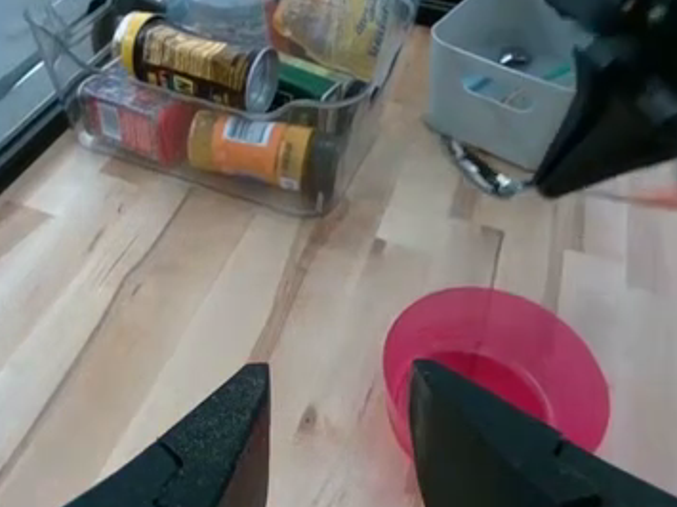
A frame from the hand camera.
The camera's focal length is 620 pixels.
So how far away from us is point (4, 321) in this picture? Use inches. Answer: About 14.6 in from the camera.
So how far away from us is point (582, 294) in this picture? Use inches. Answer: Depth: 17.2 in.
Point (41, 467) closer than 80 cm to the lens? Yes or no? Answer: yes
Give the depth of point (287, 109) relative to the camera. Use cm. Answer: Looks like 44.3 cm.
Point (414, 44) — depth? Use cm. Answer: 64.8 cm.
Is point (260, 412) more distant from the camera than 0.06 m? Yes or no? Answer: yes
